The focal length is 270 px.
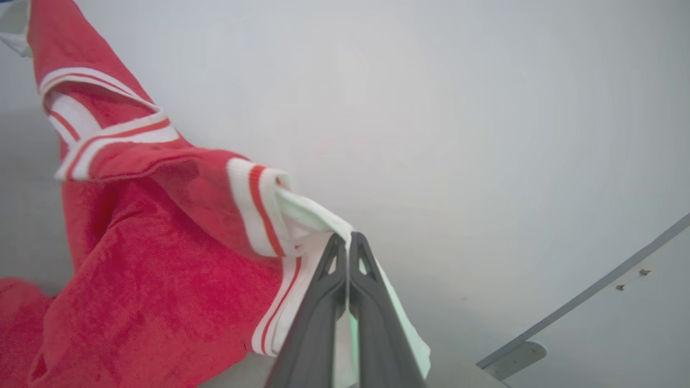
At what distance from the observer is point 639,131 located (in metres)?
0.237
